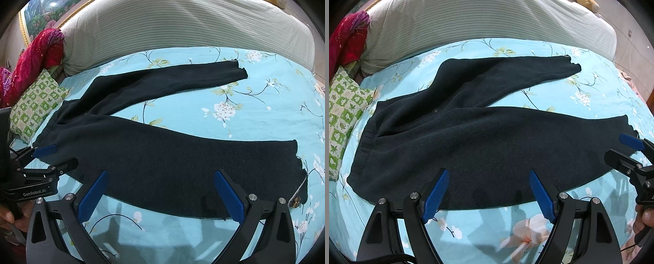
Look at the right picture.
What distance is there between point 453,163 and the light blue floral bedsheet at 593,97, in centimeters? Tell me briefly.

About 36.4 cm.

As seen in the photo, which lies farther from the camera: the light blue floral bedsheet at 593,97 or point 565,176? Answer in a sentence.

My answer is the light blue floral bedsheet at 593,97.

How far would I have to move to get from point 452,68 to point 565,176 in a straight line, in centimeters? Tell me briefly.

roughly 28.8 cm

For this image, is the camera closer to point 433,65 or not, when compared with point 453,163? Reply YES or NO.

NO

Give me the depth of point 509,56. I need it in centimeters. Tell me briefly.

31.6 cm, roughly.

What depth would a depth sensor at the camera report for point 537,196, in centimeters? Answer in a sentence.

I'd say 8.8 cm.

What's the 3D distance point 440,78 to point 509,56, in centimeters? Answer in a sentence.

My estimate is 21.5 cm.

